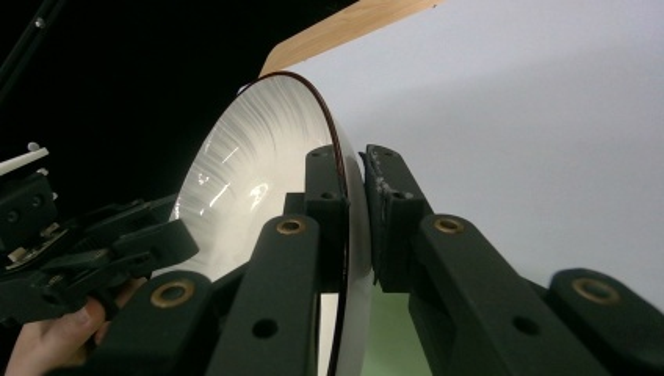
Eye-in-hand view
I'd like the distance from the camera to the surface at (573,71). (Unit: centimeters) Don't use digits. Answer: nineteen centimetres
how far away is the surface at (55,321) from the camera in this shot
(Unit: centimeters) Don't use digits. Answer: twenty centimetres
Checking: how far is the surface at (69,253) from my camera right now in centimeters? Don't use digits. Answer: twenty-two centimetres
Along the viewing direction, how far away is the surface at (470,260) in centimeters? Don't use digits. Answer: six centimetres
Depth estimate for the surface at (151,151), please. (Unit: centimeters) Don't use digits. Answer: ninety-nine centimetres
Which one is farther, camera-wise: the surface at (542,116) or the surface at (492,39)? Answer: the surface at (492,39)
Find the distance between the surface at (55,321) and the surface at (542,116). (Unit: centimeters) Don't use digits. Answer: thirty-one centimetres
